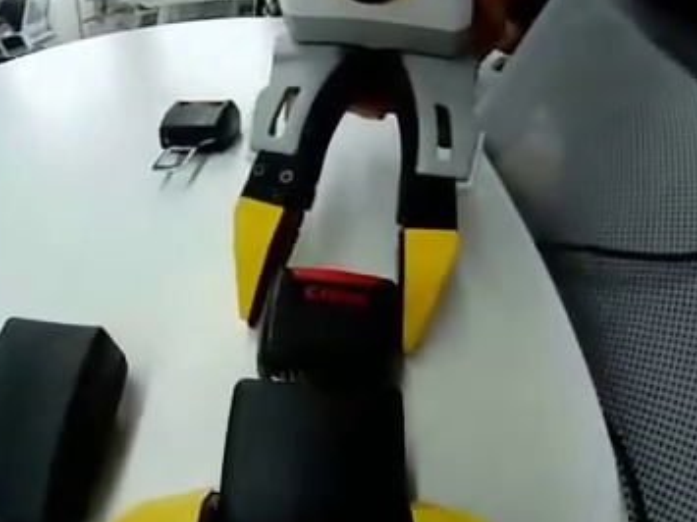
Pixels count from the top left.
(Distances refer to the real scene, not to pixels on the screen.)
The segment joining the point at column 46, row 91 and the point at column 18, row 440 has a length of 480 mm.
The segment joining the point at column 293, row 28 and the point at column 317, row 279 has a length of 112 mm.
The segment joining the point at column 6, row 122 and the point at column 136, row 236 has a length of 313 mm.
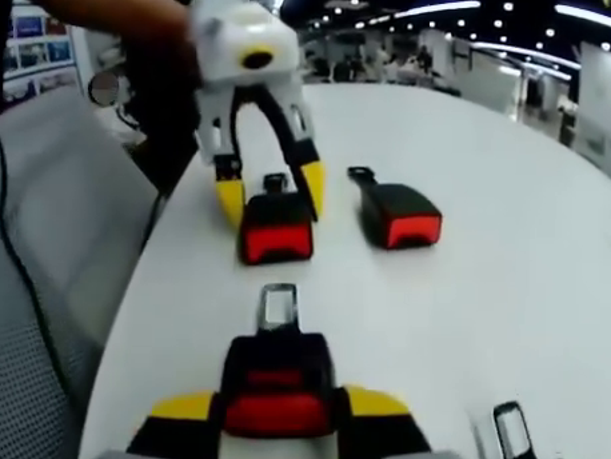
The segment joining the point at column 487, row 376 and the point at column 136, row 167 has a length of 379 mm.
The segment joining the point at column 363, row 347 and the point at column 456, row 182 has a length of 272 mm.
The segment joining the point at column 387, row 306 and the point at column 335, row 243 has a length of 70 mm.
